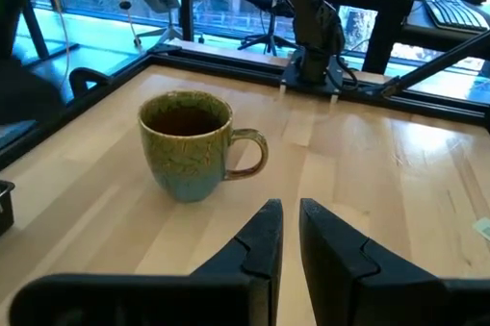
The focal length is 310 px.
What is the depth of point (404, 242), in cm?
36.5
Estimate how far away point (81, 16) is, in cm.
357.9
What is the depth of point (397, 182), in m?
0.45
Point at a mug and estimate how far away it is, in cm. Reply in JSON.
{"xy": [184, 149], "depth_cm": 31.2}
